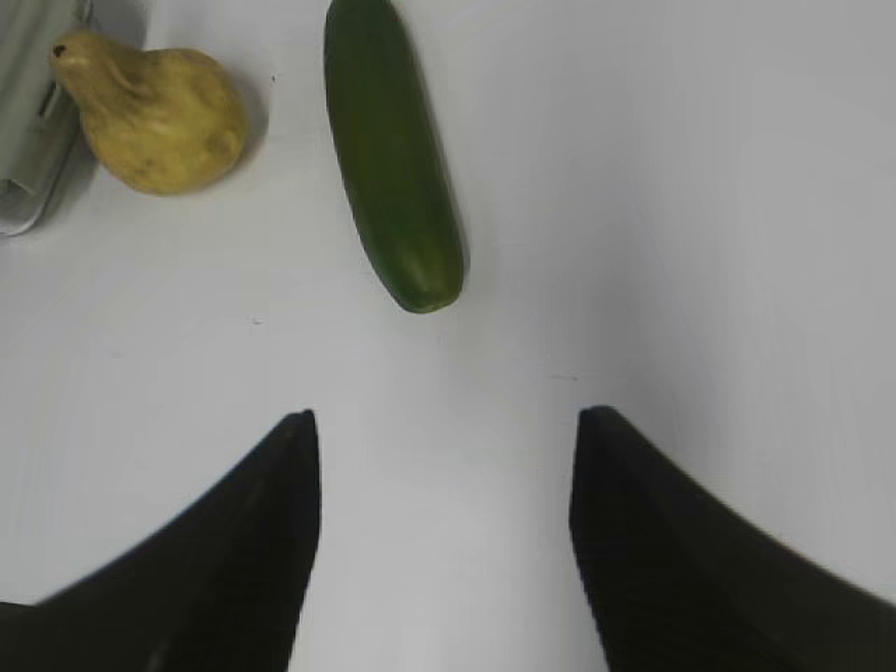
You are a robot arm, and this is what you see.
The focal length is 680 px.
Operator: If I want to set a napkin beside the cucumber on the side facing the yellow pear, which side of the cucumber is that in the image, left or right?
Robot: left
Operator: In a Ken Burns effect going from the cucumber to the yellow pear, does the view drift right or left?
Robot: left
